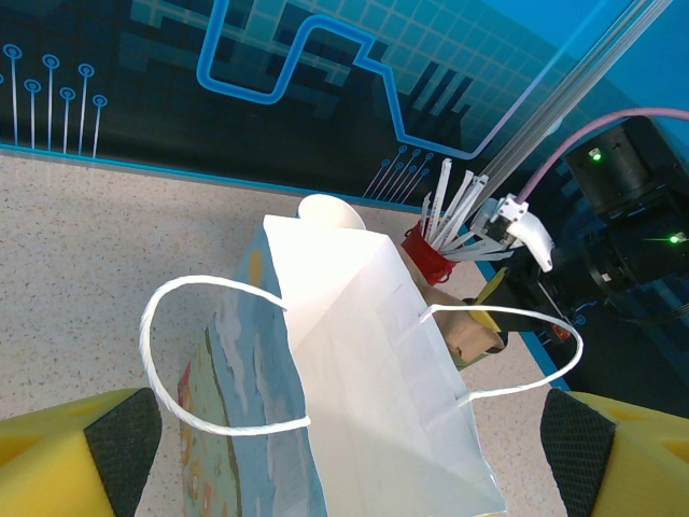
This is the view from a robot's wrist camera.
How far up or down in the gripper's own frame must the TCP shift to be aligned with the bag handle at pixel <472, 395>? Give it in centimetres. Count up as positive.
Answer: -12.8
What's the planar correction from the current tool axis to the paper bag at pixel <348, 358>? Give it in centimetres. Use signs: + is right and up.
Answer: (-0.2, -17.9)
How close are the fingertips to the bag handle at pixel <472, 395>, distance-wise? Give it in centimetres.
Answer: 20.1
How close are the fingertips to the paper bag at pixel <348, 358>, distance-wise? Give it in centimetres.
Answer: 29.0
